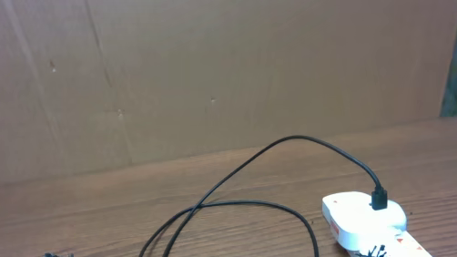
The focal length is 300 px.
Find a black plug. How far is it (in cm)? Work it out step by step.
Position in the image: (380, 192)
Endpoints: (379, 186), (379, 209)
Apparent size = 209 - 186 = 23 px
Physical size ≈ 2.4 cm
Distance from the camera = focal length · physical size / apparent size = 300 · 2.4 / 23 = 31.3 cm
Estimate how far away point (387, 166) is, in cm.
48.0
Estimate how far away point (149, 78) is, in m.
0.57
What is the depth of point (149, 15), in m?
0.53
